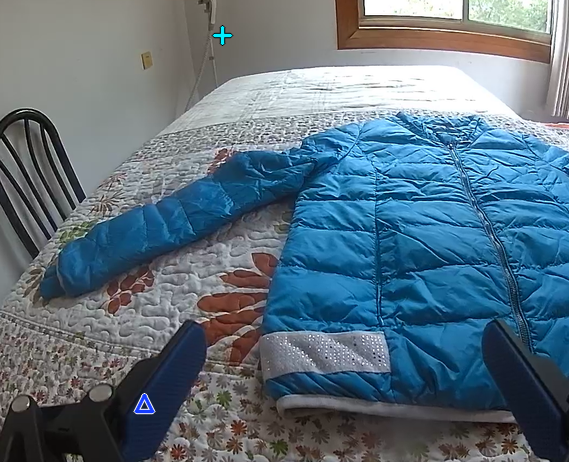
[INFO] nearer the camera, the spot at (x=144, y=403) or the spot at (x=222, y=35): The spot at (x=144, y=403).
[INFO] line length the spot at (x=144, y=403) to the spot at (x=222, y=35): 218 centimeters.
